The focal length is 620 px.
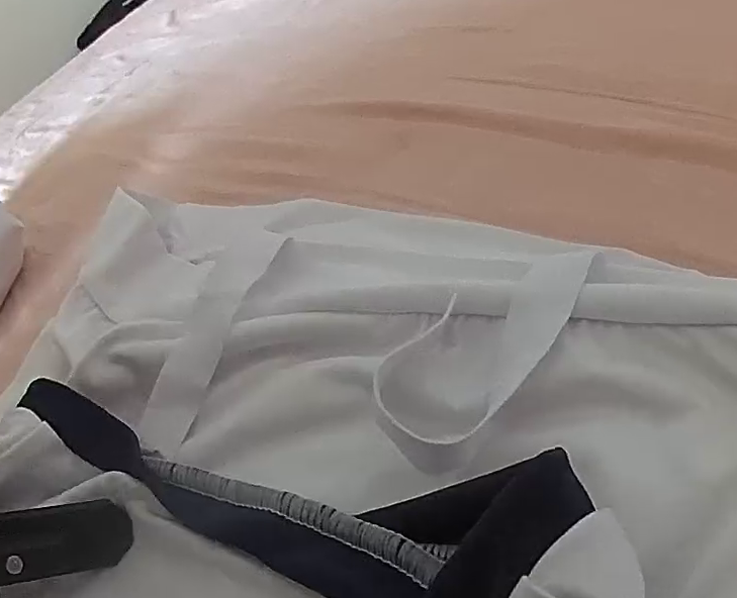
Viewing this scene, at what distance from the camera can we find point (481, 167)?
242mm

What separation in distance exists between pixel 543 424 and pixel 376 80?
26.0 cm

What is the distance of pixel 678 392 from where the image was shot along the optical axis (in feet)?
0.425

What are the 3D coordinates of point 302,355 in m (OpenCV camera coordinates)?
(-0.019, 0.016, 0.183)

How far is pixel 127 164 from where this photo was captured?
39.3cm

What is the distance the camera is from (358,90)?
34.0 centimetres

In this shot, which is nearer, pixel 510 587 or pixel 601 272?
pixel 510 587

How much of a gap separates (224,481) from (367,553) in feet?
0.162

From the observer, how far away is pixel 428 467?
0.142 m

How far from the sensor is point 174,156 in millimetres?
368

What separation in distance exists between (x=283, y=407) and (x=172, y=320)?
0.204 ft

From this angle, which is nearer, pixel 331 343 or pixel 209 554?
pixel 209 554

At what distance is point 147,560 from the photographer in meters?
0.154

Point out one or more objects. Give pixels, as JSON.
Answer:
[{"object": "navy band", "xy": [304, 533]}]

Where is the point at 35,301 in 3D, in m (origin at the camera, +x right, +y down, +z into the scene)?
(-0.181, -0.010, 0.308)

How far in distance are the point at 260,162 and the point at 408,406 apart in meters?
0.197

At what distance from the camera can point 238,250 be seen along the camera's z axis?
9.00 inches

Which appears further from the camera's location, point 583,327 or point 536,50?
point 536,50
